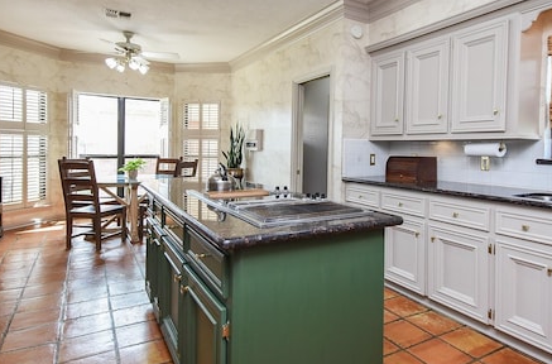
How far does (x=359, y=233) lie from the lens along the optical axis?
150 cm

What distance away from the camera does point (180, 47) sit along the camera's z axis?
560 cm

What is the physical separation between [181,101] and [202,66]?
72 cm

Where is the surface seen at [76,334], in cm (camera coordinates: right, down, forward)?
(-126, 96, 261)

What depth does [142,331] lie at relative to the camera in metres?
2.62

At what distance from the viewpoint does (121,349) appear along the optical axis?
2414mm

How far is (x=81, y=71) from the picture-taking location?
6.15 meters

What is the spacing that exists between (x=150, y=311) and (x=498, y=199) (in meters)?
2.49

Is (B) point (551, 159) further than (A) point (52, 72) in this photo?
No

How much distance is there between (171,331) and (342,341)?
43.0 inches

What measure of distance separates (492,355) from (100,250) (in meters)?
3.94

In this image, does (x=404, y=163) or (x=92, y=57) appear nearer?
(x=404, y=163)

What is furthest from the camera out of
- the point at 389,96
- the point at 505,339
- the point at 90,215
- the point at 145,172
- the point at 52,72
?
the point at 145,172

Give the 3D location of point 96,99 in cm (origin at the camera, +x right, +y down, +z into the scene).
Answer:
(-287, -135, 643)

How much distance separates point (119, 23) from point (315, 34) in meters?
2.35

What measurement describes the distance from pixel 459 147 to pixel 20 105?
5648 mm

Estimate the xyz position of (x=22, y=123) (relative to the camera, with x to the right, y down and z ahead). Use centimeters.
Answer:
(-346, -82, 558)

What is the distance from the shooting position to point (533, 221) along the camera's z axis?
2.05 metres

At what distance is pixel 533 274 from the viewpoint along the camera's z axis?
2081 millimetres

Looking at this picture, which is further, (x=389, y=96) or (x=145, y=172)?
(x=145, y=172)

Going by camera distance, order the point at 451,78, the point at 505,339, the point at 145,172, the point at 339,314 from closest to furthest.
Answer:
the point at 339,314 → the point at 505,339 → the point at 451,78 → the point at 145,172

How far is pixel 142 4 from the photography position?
13.1ft

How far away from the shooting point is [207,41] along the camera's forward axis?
206 inches
